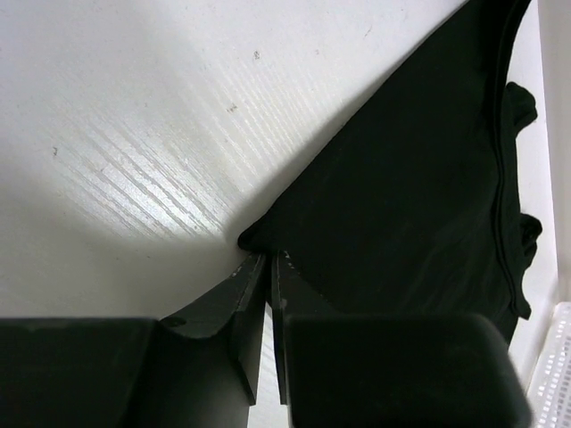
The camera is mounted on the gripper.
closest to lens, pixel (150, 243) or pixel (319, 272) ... pixel (150, 243)
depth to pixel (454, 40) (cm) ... 24.1
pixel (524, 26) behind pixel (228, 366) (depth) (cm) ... 26.8
